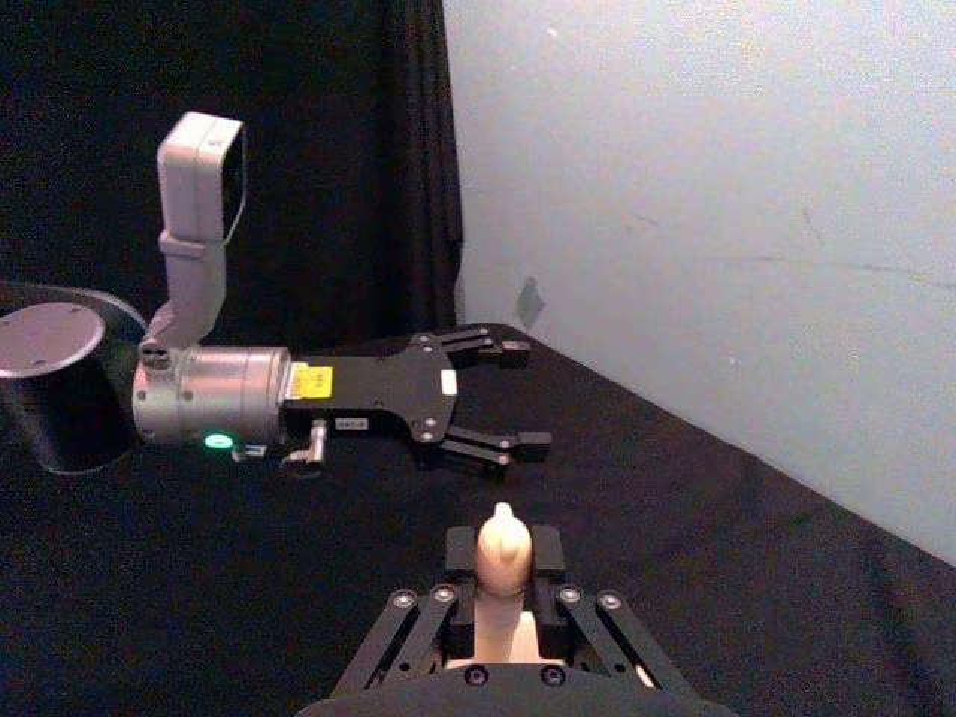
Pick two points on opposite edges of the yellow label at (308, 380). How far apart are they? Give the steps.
Actual size ~ 2.3 cm
Endpoints: (290, 380), (332, 380)
Size in the image = 332 - 290 = 42 px
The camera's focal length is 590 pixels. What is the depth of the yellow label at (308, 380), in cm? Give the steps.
Depth = focal length * actual size / size in the image = 590 * 2.3 / 42 = 32.3 cm
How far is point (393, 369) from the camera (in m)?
0.344
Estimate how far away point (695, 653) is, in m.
0.319
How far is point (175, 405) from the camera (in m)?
0.304
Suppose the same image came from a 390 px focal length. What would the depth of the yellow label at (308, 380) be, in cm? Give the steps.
Depth = focal length * actual size / size in the image = 390 * 2.3 / 42 = 21.4 cm
